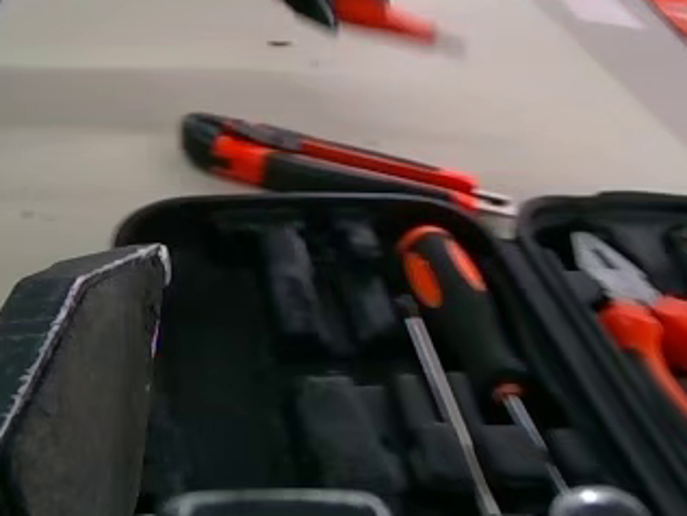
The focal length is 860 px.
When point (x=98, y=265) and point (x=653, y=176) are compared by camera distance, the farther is point (x=653, y=176).
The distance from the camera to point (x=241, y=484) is 0.238 metres.
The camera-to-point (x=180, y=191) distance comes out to 0.370 metres.
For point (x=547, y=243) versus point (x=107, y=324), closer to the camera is point (x=107, y=324).
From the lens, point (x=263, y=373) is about 0.274 metres away.
